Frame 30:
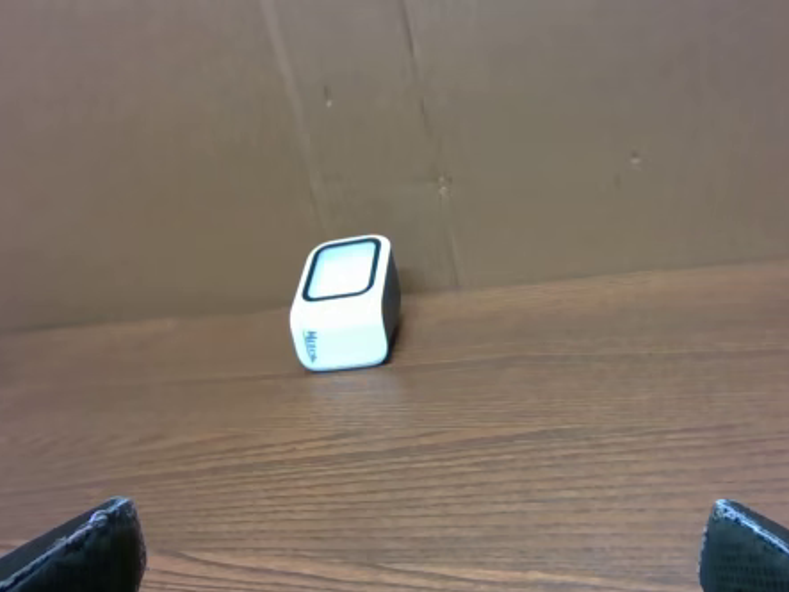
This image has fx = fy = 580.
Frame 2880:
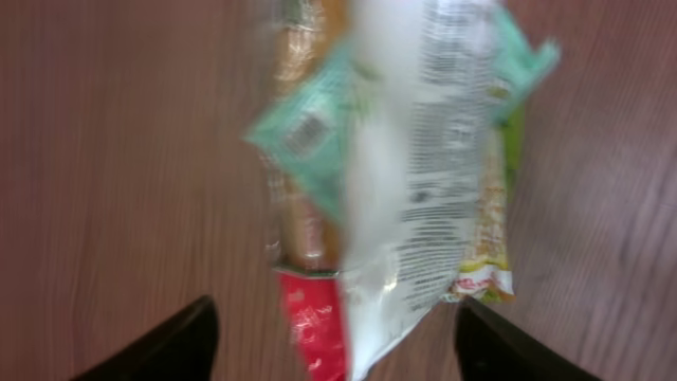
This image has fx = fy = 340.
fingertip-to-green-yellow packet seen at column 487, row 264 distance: 12.5cm
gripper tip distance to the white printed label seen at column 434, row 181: 7.6cm
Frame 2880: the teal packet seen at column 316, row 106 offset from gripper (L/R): Left by 1.0cm
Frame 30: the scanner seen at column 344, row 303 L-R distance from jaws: Left by 7.0cm
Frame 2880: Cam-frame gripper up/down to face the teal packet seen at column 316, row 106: Up
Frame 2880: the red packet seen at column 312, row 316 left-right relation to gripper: Left
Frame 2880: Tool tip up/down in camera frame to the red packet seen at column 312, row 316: Down
